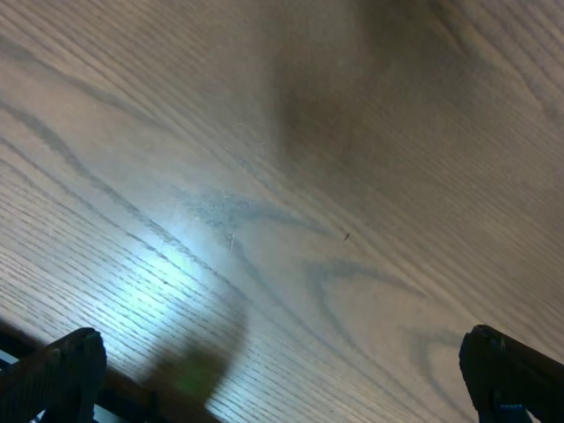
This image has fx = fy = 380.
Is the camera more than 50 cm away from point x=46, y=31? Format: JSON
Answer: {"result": false}
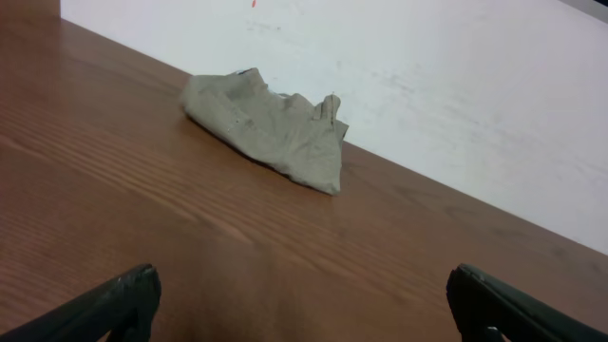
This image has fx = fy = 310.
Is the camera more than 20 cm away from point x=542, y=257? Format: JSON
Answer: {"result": true}
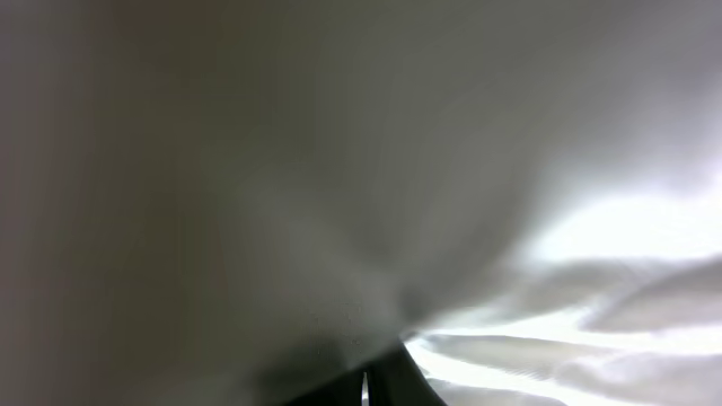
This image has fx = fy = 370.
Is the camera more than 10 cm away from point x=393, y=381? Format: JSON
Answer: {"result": false}
